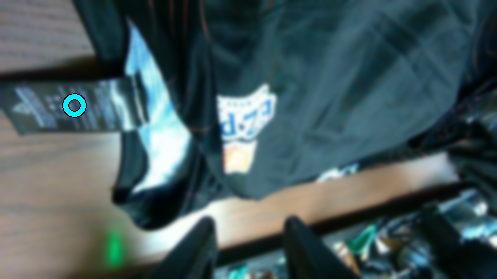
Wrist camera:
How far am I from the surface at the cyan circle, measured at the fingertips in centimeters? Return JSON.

{"estimate_cm": 9.4}

